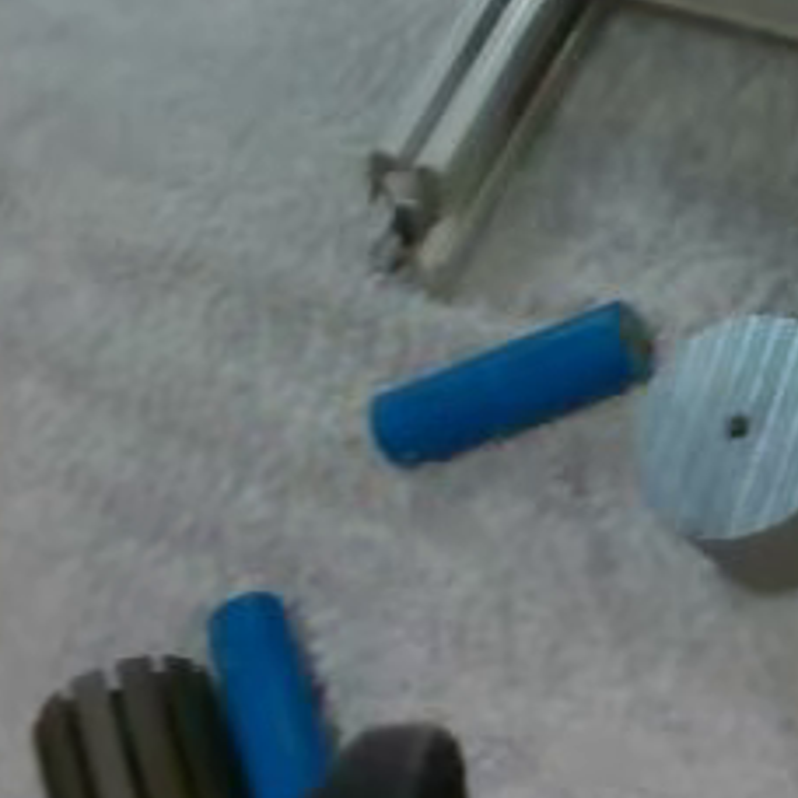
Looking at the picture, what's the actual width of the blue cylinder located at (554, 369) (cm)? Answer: 1.9 cm
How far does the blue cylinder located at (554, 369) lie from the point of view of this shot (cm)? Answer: 47.2 cm
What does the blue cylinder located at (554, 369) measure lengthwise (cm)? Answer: 6.7 cm
